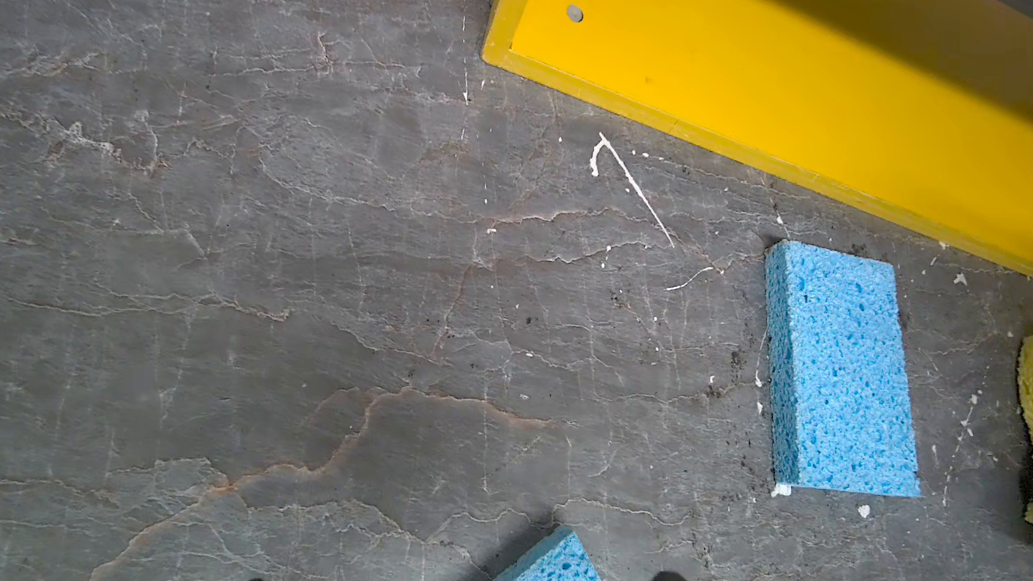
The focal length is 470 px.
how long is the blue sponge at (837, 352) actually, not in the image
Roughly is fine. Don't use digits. One hundred nineteen millimetres.
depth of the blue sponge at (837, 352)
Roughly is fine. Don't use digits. Two hundred forty-eight millimetres.
